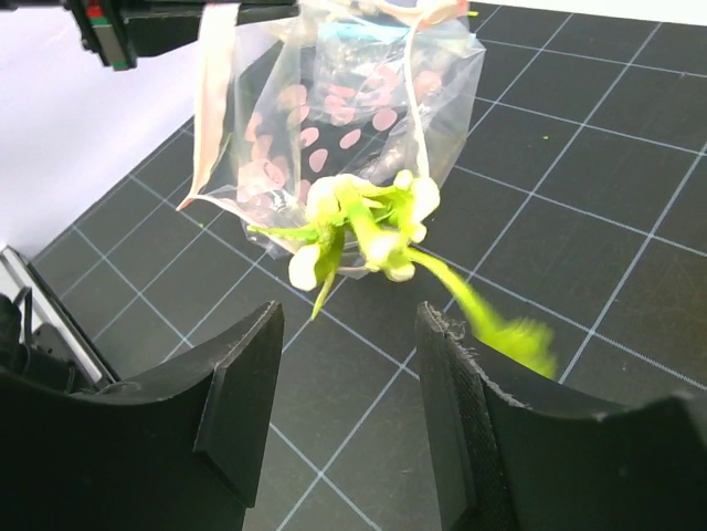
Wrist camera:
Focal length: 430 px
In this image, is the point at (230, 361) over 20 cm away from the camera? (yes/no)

No

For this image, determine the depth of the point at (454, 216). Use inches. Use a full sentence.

The range from the camera to the point at (454, 216) is 17.3 in.

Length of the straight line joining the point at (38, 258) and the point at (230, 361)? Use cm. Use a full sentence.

The segment joining the point at (38, 258) and the point at (230, 361) has a length of 66.6 cm.

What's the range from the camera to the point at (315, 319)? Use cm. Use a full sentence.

The point at (315, 319) has a depth from the camera of 41.9 cm.

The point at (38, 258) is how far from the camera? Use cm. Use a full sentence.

Along the camera's viewing axis, the point at (38, 258) is 60.7 cm out.

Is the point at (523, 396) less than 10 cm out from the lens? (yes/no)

Yes

